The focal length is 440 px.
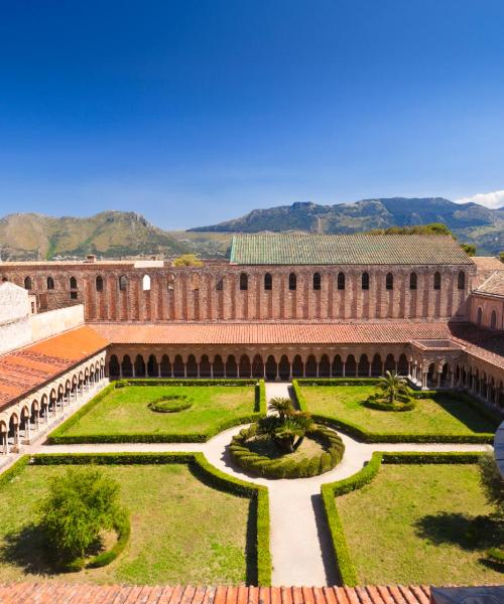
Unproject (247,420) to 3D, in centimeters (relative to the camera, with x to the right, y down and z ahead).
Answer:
(-28, 741, 2769)

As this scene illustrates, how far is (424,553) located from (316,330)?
2523 centimetres

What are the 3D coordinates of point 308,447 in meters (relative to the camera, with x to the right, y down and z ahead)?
(3.03, 7.74, 23.52)

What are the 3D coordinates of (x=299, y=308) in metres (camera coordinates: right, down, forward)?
(4.49, 0.61, 41.44)

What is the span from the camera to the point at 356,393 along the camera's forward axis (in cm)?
3384

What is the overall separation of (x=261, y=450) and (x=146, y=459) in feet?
19.1

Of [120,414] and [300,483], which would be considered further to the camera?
[120,414]

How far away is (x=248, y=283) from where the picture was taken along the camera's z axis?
135 ft

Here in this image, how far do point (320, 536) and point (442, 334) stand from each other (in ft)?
89.7

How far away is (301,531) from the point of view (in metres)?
16.2

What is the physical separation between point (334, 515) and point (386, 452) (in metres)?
6.64

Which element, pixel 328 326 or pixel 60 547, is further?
pixel 328 326

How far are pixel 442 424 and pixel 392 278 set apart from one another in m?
17.4

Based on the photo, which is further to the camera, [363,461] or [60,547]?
[363,461]

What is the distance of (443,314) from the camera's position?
41656 mm

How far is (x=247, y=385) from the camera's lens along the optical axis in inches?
1419

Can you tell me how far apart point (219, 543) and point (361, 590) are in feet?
24.0

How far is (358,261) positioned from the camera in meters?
42.1

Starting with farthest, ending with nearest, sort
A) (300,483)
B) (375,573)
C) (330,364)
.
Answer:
(330,364)
(300,483)
(375,573)

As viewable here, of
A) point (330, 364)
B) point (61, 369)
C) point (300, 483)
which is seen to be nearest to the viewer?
point (300, 483)

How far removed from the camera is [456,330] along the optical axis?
39531 millimetres

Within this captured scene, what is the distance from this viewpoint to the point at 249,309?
4144 centimetres

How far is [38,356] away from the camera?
29.4 meters
